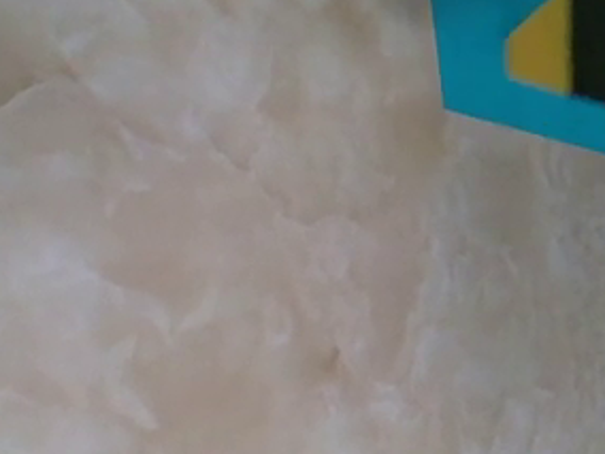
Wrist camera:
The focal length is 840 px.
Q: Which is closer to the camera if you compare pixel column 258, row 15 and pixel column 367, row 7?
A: pixel column 258, row 15
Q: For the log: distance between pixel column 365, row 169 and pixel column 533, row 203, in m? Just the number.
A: 0.141
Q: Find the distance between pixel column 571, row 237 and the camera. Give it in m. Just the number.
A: 0.461
